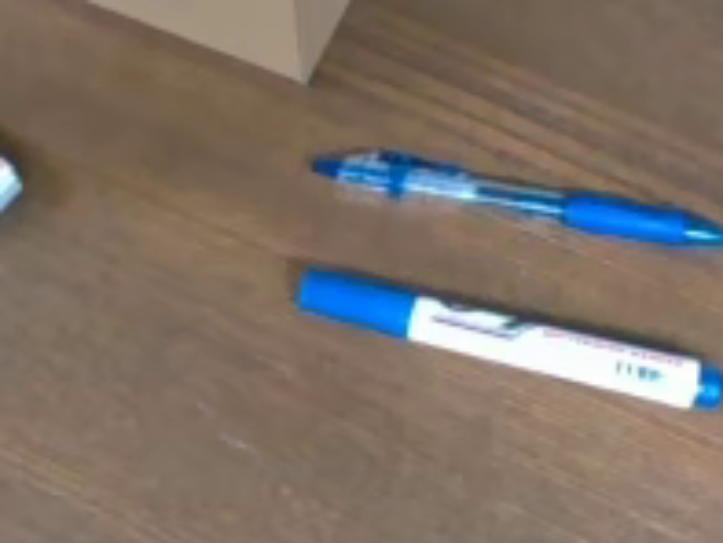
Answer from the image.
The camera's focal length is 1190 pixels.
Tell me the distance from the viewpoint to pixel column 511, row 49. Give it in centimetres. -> 44.0 cm
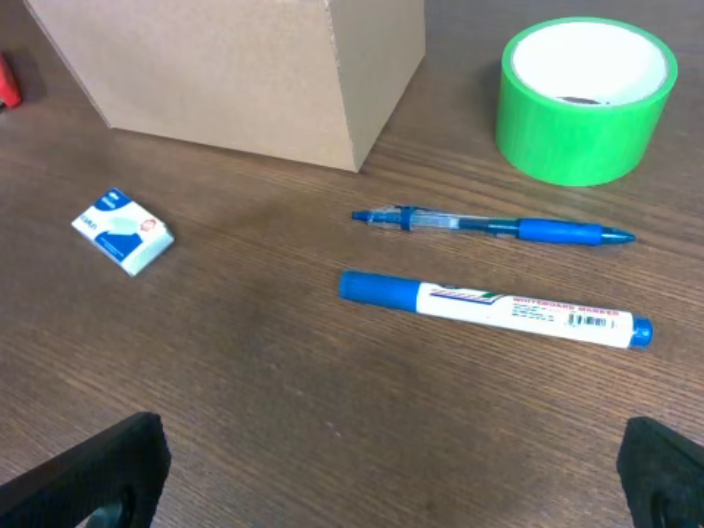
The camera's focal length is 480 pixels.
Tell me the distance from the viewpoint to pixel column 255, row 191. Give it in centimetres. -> 29.4 cm
